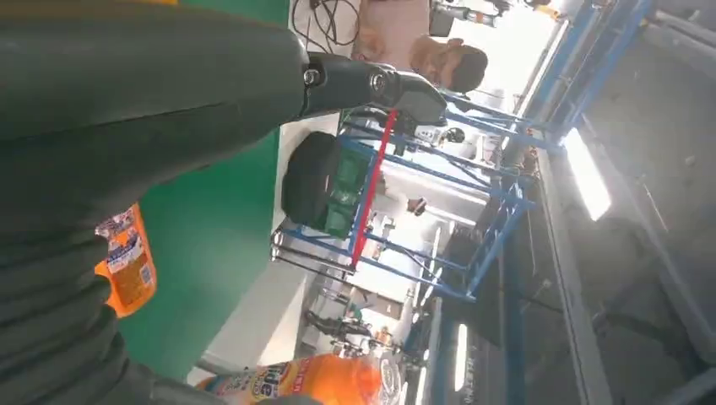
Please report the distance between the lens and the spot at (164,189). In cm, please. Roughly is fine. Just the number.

57

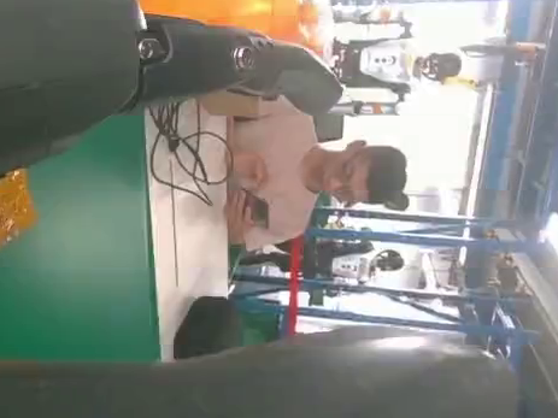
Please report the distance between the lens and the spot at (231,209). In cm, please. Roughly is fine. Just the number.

147

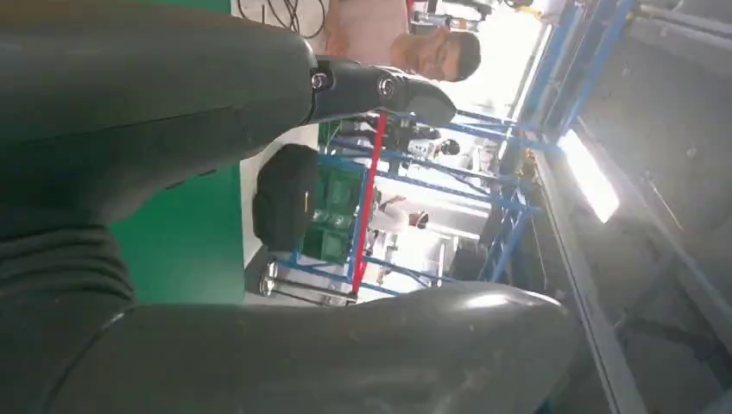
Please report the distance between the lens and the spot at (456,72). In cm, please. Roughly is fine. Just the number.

128

